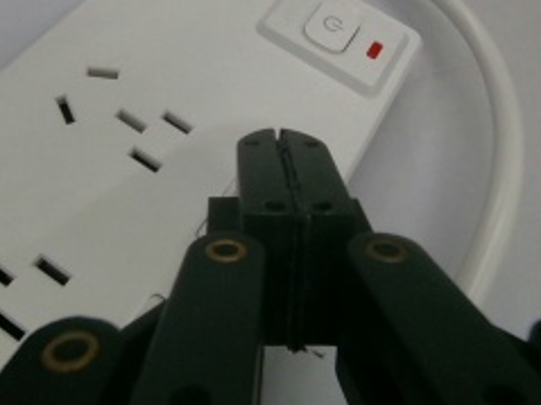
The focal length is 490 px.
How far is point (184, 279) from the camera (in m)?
0.067
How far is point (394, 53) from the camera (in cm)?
13.9
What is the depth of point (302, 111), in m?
0.128
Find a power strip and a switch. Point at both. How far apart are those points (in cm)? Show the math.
Power strip: at (28, 225), depth ~ 10.4 cm
Switch: at (331, 26), depth ~ 13.9 cm
Offset across the image ~ 8.8 cm
Depth offset = 13.9 - 10.4 = 3.5 cm
Total distance = sqrt(offset across the image**2 + depth offset**2) = sqrt(8.8**2 + 3.5**2) = 9.5 cm
